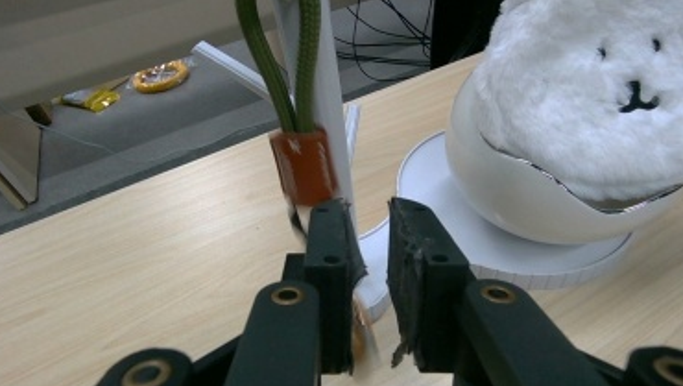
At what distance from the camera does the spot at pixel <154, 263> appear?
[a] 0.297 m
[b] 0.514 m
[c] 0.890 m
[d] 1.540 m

a

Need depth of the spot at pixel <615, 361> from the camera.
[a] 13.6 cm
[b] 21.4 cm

b

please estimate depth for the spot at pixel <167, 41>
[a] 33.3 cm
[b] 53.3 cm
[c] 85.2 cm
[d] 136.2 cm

d

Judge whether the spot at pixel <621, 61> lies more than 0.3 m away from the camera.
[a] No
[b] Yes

a

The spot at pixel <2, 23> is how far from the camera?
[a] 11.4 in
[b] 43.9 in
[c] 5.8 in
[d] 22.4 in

b

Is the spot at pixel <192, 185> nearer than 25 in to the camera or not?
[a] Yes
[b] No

a

